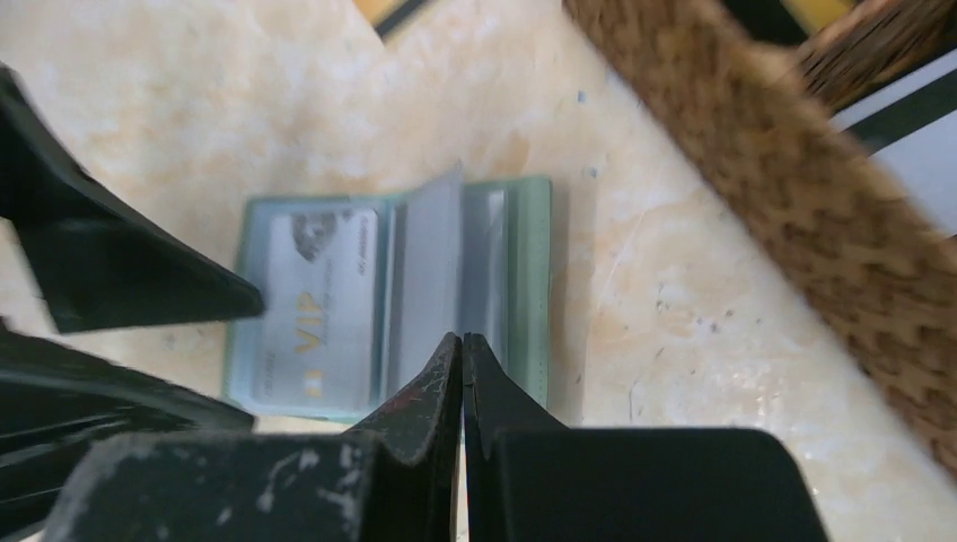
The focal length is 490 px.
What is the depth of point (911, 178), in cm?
16.3
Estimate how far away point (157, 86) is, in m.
0.279
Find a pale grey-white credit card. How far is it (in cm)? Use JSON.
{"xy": [314, 372], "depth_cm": 21.2}
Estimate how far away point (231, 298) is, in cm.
20.9
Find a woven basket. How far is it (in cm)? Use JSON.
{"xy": [743, 96], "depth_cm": 12.7}
